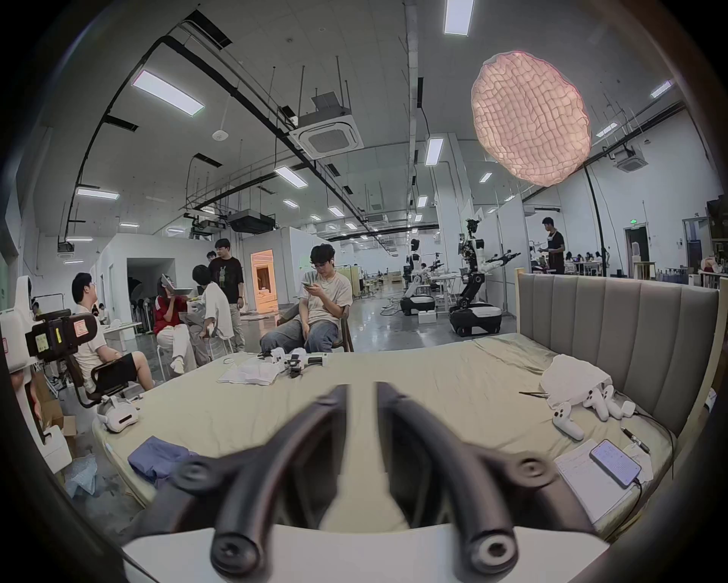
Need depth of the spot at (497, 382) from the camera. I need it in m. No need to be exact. About 0.65 metres from the camera.
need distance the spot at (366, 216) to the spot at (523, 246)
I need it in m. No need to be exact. It comes to 6.67 metres.
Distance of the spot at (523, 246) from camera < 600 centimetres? yep
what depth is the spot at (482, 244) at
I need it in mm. That's 2392 millimetres.
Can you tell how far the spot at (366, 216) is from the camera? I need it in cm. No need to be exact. The camera is 818 centimetres from the spot at (366, 216).
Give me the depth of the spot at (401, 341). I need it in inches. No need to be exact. 114 inches, roughly.
